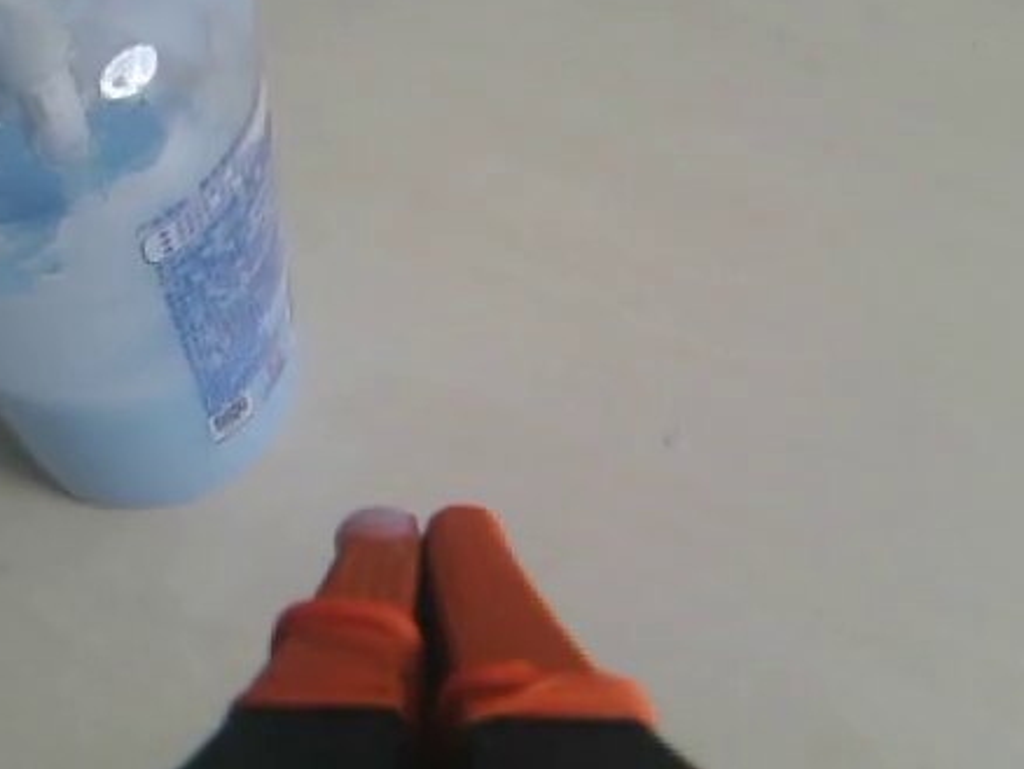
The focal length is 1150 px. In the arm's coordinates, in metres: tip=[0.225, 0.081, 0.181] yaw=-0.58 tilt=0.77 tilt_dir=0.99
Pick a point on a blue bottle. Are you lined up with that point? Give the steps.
Blue bottle: at (3, 52)
Spot straight below the gripper: (390, 715)
Offset right in the picture ≈ -0.064 m
Offset up in the picture ≈ 0.086 m
Picture right, in the arm's axes = (cos(yaw), sin(yaw)) = (cos(-0.58), sin(-0.58)) = (0.836, -0.548)
Picture up, in the arm's axes = (-sin(yaw), cos(yaw)) = (0.548, 0.836)
Move = offset right × picture right + offset up × picture up = -0.064 × (0.836, -0.548) + 0.086 × (0.548, 0.836) = (-0.006, 0.107) m
Target = tip + move = (0.225, 0.081) + (-0.006, 0.107) = (0.219, 0.188) m
Distance to move = √((-0.006)² + 0.107²) = 0.107 m
Lined up (within 0.02 m)? 0.107 ≥ 0.02, so no
